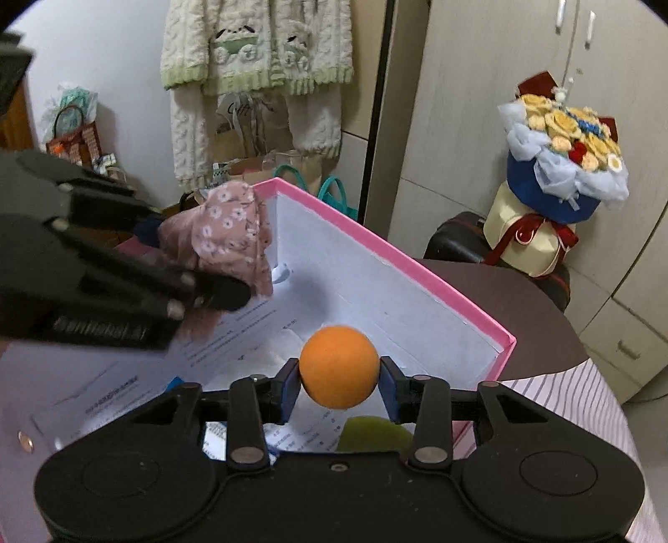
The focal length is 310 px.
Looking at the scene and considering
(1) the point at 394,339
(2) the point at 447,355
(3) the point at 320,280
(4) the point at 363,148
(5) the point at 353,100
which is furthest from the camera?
(4) the point at 363,148

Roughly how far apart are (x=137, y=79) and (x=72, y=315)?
1382 millimetres

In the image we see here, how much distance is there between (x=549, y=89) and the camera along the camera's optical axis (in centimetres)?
36.7

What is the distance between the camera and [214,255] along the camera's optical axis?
0.14 m

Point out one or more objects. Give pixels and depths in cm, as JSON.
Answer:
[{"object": "orange ball", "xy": [338, 366], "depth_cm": 12.1}]

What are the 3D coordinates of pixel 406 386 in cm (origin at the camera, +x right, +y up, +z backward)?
(2.4, -3.2, -10.4)

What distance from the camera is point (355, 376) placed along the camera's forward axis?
0.12 m

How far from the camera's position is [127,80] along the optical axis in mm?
800

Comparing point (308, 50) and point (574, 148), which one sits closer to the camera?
point (574, 148)

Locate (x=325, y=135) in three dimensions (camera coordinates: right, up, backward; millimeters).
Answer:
(-45, 553, -976)

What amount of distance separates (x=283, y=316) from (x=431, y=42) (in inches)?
29.54

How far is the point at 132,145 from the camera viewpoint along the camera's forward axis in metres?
1.01

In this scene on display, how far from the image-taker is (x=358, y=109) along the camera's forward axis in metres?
0.91

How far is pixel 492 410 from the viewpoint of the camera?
7.4cm

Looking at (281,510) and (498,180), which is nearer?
(281,510)

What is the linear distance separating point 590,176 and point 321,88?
31.85 inches

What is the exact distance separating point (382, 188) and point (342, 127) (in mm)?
287

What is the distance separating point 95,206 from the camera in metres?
0.12
